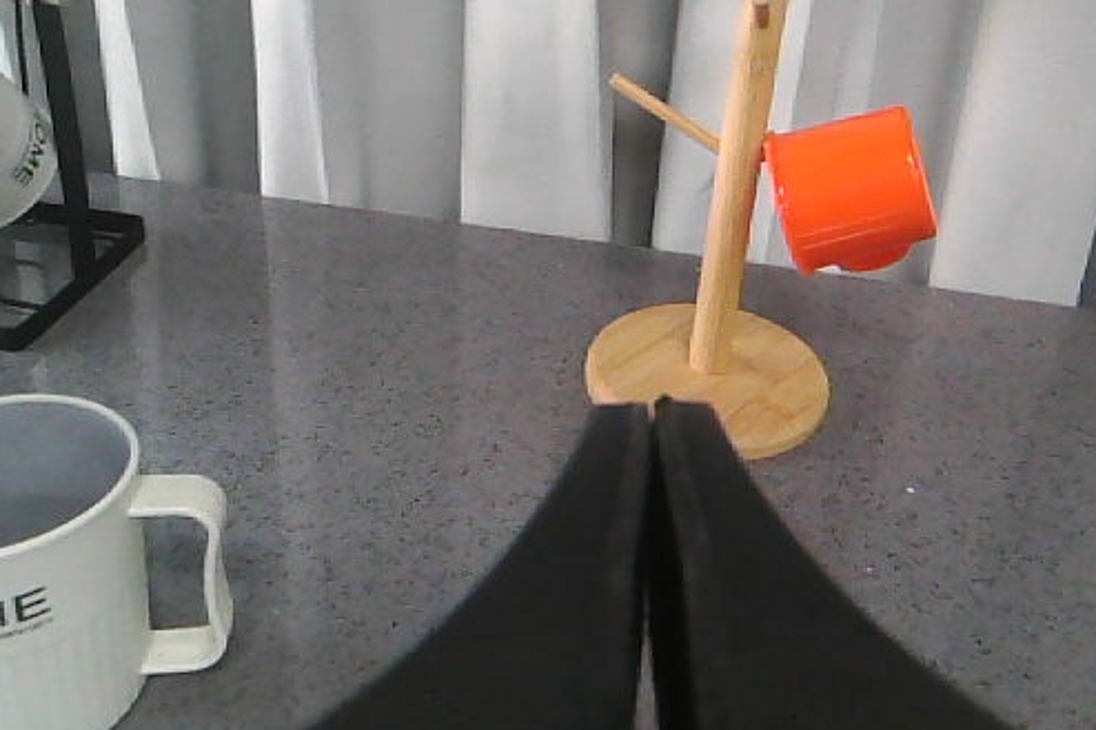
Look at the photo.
Question: Tell me the width of the orange mug in the real world.
A. 0.037 m
B. 0.020 m
C. 0.067 m
D. 0.124 m
Answer: C. 0.067 m

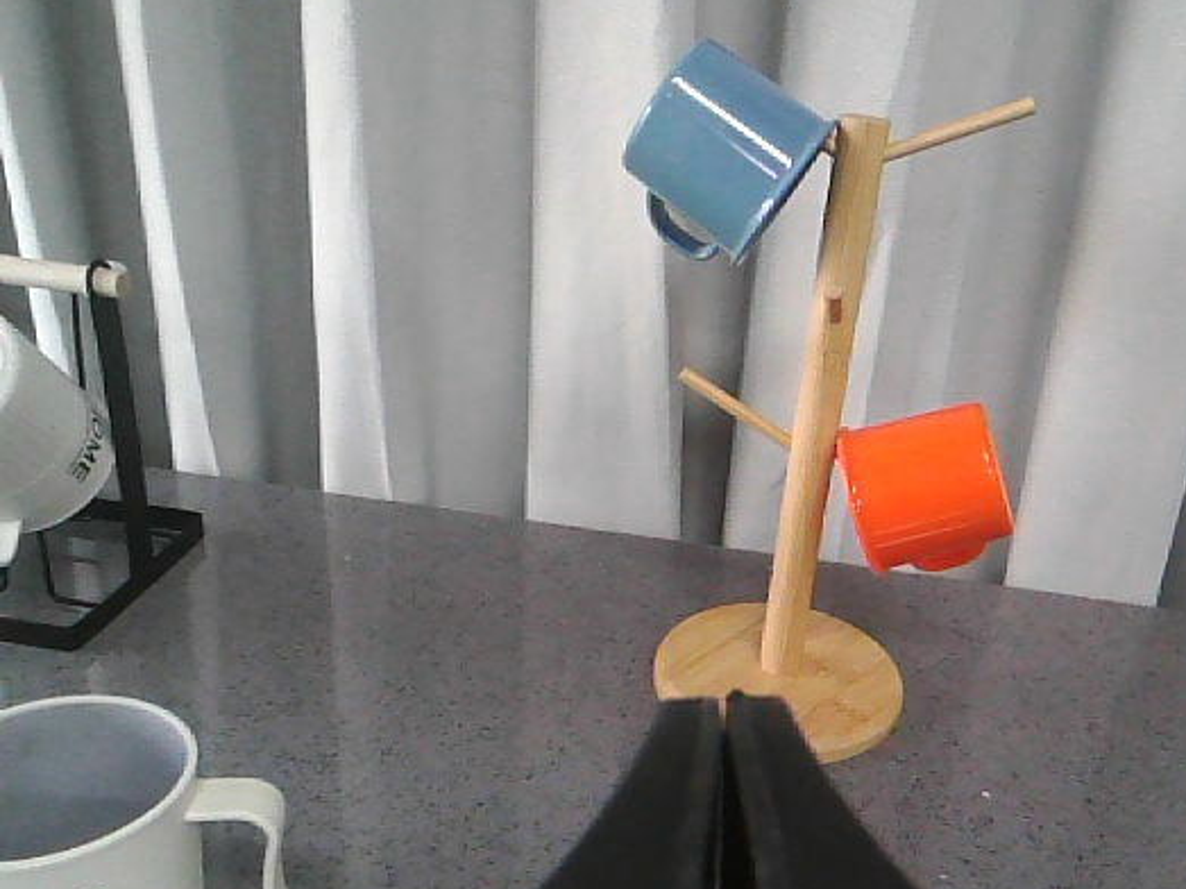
Question: Tell me the width of the cup @ (722, 144) in the real world.
A. 0.016 m
B. 0.026 m
C. 0.069 m
D. 0.042 m
Answer: C. 0.069 m

